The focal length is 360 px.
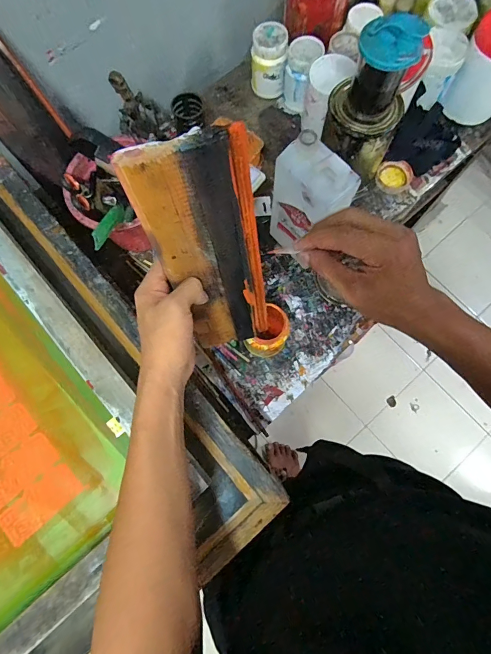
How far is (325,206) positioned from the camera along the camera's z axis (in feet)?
1.470

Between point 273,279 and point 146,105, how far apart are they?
332 mm

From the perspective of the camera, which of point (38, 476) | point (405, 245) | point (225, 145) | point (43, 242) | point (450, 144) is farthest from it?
point (450, 144)

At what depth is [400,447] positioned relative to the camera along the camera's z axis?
1.293 m

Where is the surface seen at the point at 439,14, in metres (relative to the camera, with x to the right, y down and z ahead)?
(0.324, -0.524, 0.610)

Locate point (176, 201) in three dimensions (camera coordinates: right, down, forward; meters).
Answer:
(-0.054, -0.098, 0.284)

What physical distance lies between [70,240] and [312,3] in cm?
55.3

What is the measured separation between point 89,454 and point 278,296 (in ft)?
1.190

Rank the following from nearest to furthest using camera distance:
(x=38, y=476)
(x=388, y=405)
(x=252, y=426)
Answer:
1. (x=38, y=476)
2. (x=252, y=426)
3. (x=388, y=405)

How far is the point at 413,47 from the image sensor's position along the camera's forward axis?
0.425 metres

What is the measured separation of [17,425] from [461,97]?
0.852 meters

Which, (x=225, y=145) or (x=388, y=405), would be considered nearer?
(x=225, y=145)

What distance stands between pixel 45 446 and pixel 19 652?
0.183 m

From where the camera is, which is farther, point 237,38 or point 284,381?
point 237,38

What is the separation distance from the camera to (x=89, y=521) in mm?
402

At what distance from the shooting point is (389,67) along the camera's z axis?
1.438 feet

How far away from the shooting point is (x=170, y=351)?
326mm

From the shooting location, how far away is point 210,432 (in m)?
0.421

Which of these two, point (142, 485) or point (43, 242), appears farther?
point (43, 242)

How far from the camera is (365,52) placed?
0.446 m

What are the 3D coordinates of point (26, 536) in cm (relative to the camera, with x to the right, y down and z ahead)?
(-23.6, 22.7, 39.4)

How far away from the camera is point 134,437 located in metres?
0.315

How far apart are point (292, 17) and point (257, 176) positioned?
11.55 inches
